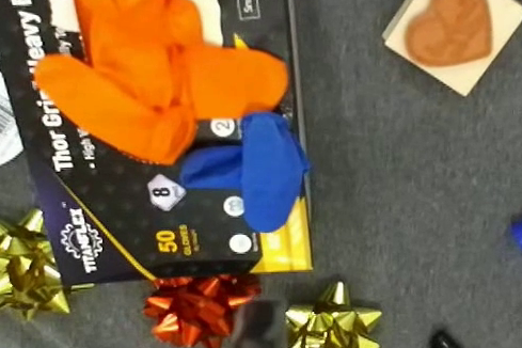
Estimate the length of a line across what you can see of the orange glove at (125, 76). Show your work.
True size ≈ 7.6 cm
Edge pixels: (81, 129), (191, 0)
Size in the image = sqrt((191 - 81)^2 + (129 - 0)^2) = 170 px
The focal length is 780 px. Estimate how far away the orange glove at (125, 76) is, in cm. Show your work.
Distance from the camera = focal length * true size / size in the image = 780 * 7.6 / 170 = 34.9 cm
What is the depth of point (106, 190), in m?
0.370
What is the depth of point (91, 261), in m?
0.387
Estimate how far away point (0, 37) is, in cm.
33.9
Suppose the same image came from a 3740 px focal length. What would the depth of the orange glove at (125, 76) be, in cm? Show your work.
Distance from the camera = focal length * true size / size in the image = 3740 * 7.6 / 170 = 167.2 cm
